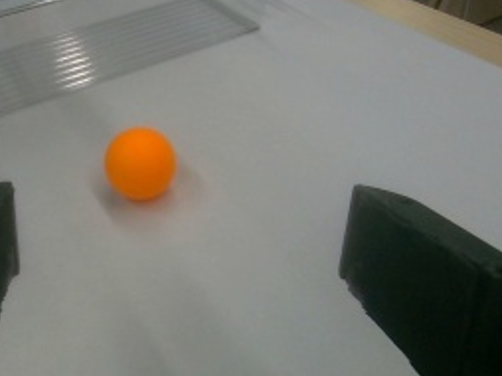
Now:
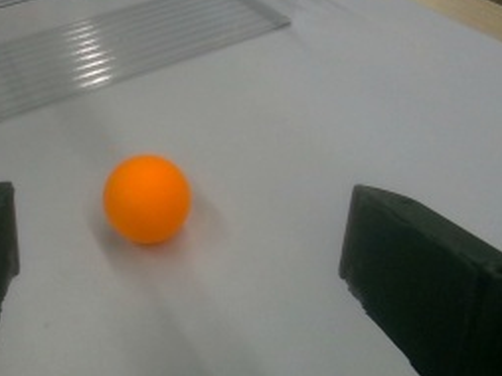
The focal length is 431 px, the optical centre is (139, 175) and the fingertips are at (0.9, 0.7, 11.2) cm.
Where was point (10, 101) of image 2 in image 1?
[19, 96]
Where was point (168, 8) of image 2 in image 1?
[154, 16]
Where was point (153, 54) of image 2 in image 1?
[141, 55]
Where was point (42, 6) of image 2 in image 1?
[48, 13]
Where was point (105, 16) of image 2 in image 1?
[100, 24]
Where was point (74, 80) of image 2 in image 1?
[73, 77]
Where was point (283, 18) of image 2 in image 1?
[253, 24]
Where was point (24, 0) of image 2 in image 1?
[33, 8]
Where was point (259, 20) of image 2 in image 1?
[232, 26]
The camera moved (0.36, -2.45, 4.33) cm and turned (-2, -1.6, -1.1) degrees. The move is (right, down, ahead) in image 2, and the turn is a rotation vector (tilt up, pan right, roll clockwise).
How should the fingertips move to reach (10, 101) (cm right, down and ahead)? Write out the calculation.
Match in image 1: (19, 96)
Lens distortion: small
Without the rotation = (19, 96) rotated by (2, 1.6, 1.1) degrees = (33, 79)
Parallax in x = 33 − 10 = 23 px
Pixels from centre = 33 − 139 = -106 px
Depth = (focal length × move right − pixels from centre × move ahead) / parallax = (431 × 0.36 − (-106) × 4.33) / 23 = (155.16 − (-458.98)) / 23 = 614.14 / 23 = 26.7 cm
Right of the camera = (x − centre x) × depth / focal length = (10 − 139) × 26.7 / 431 = -8.0 cm
Down from the camera = (y − centre y) × depth / focal length = (101 − 175) × 26.7 / 431 = -4.6 cm
From the fingertips = (right, down, depth) − fingertips = (-8.0, -4.6, 26.7) − (0.9, 0.7, 11.2) = (-8.9, -5.3, 15.5) cm
Between the fingers? no
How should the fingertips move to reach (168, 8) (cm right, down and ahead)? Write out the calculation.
Match in image 1: (154, 16)
Lens distortion: small
Without the rotation = (154, 16) rotated by (2, 1.6, 1.1) degrees = (170, -1)
Parallax in y = -1 − 8 = -9 px, too small to triangulate
Depth ≈ 27.5 cm
Right of the camera = (x − centre x) × depth / focal length = (168 − 139) × 27.5 / 431 = 1.9 cm
Down from the camera = (y − centre y) × depth / focal length = (8 − 175) × 27.5 / 431 = -10.7 cm
From the fingertips = (right, down, depth) − fingertips = (1.9, -10.7, 27.5) − (0.9, 0.7, 11.2) = (1.0, -11.4, 16.3) cm
Between the fingers? no
